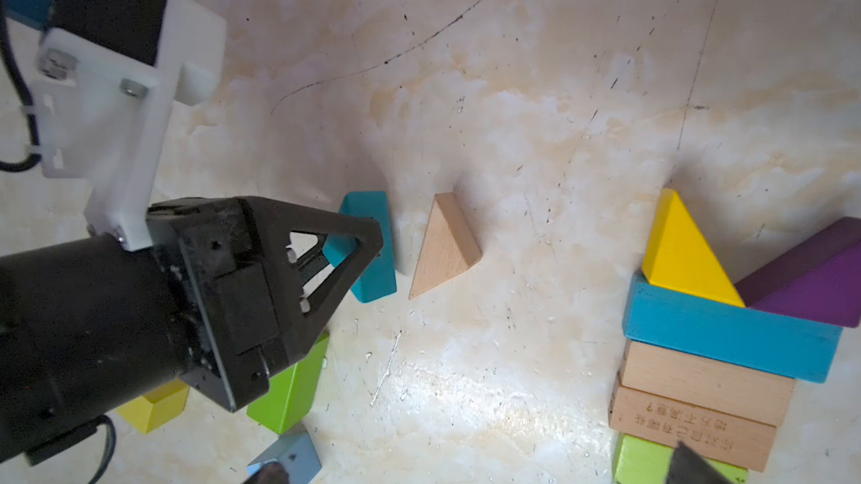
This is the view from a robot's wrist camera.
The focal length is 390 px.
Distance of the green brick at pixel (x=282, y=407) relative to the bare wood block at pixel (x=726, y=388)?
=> ~25.9 cm
